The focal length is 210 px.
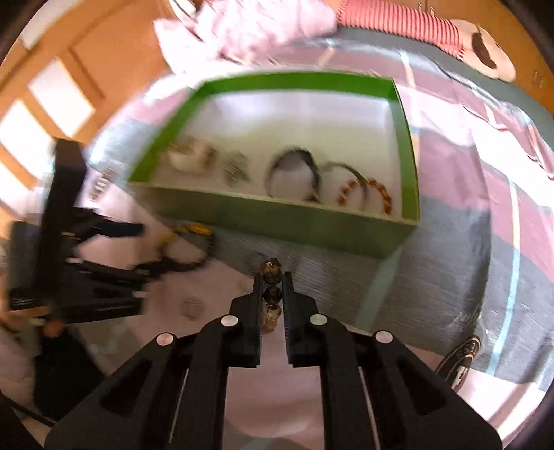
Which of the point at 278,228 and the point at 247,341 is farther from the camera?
the point at 278,228

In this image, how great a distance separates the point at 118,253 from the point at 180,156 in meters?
0.16

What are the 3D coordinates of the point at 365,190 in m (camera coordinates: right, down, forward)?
(0.095, -0.036, 0.206)

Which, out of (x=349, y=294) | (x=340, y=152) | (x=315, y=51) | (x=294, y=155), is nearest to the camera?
(x=349, y=294)

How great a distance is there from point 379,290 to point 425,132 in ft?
0.78

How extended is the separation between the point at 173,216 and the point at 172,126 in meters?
0.12

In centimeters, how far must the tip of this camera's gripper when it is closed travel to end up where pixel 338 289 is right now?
7.3

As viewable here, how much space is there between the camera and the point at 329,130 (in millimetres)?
256

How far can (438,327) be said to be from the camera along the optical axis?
133 millimetres

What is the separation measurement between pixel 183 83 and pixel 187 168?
13.17 inches

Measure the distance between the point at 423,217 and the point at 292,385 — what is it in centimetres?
20.4

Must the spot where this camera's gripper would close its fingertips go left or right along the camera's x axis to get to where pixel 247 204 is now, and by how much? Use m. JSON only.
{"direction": "left", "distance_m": 0.020}

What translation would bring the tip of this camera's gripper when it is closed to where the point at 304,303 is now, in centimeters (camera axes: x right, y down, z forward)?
(1.3, 0.0, -3.5)

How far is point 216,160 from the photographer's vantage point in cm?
25.9

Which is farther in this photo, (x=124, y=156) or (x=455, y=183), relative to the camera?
(x=124, y=156)

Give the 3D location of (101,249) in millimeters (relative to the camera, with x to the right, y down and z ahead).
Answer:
(-267, 36, 250)

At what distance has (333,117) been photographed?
26.6cm

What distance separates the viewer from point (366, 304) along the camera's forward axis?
6.38 inches

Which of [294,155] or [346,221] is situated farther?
[294,155]

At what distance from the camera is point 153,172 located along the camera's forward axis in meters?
0.23

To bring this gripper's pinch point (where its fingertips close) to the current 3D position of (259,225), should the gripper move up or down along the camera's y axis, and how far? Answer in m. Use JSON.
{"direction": "up", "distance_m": 0.037}

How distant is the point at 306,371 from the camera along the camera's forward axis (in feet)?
0.48

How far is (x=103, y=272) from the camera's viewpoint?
0.12 metres

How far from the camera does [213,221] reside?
20.9 centimetres

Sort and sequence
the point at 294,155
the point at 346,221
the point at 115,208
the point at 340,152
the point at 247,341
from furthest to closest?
the point at 115,208
the point at 340,152
the point at 294,155
the point at 346,221
the point at 247,341

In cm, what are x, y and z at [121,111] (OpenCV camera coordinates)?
(-44.2, -33.2, 43.5)

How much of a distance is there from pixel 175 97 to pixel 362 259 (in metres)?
0.50
